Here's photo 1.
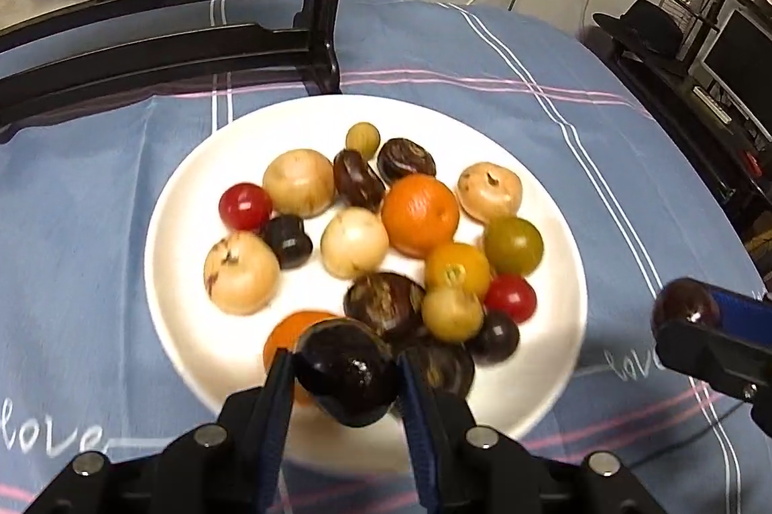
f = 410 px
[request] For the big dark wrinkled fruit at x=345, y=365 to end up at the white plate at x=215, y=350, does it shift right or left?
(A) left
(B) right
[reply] A
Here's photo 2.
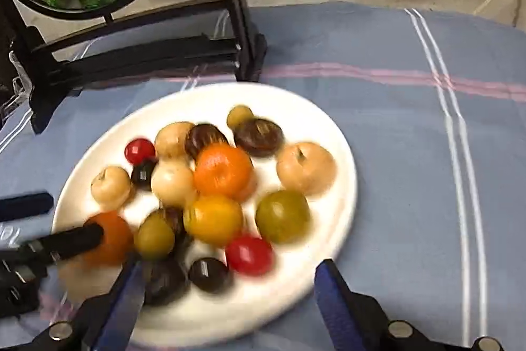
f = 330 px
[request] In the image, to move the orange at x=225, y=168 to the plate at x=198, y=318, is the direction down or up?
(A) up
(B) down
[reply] B
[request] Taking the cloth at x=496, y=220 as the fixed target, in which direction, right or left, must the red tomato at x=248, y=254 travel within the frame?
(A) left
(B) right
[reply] B
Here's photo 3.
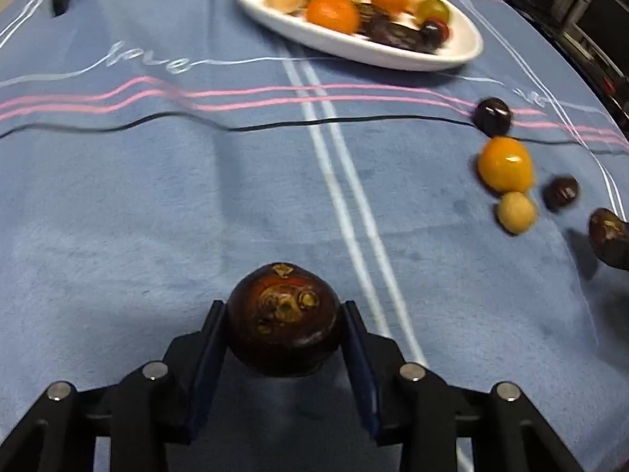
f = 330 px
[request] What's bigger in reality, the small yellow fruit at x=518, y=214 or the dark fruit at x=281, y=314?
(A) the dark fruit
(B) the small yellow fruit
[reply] A
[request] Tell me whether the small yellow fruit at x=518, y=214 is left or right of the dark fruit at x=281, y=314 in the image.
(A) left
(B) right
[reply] B
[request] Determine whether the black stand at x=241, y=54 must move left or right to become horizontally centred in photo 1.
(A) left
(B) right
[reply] B
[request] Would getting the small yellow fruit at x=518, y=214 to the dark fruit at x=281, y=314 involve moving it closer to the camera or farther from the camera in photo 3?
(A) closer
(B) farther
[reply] A
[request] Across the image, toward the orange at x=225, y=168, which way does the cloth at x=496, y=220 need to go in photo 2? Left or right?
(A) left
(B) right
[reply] A
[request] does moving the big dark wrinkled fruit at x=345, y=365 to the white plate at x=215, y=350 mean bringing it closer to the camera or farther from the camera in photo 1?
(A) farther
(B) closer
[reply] A
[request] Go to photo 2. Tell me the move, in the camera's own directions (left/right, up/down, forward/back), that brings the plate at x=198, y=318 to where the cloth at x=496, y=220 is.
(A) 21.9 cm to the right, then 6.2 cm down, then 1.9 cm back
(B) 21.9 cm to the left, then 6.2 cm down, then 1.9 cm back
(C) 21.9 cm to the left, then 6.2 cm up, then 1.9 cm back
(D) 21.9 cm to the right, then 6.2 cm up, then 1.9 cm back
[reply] D
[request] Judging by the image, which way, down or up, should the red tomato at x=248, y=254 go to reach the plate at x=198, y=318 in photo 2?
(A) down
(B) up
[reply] A
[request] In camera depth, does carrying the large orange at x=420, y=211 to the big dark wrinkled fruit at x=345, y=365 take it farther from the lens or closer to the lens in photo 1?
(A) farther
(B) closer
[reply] B
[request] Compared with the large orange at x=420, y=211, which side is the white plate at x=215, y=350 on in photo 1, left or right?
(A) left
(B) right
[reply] A
